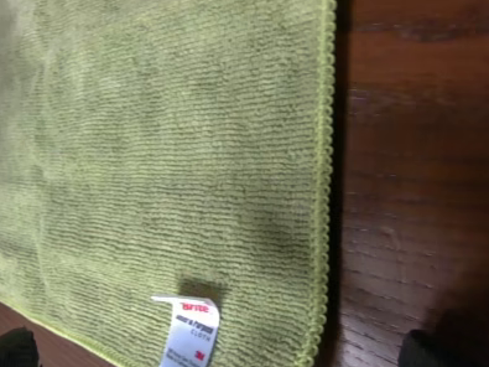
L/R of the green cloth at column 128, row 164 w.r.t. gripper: Left
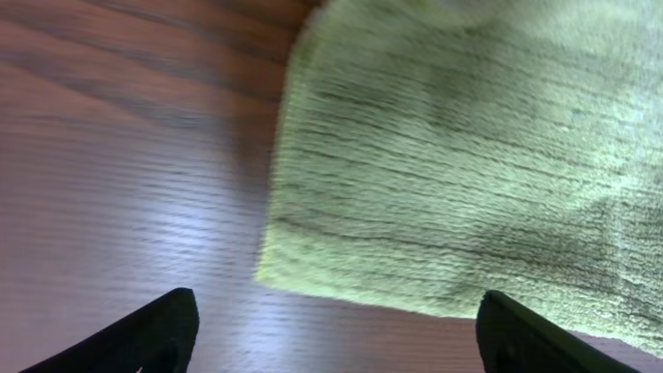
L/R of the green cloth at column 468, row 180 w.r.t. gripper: Right
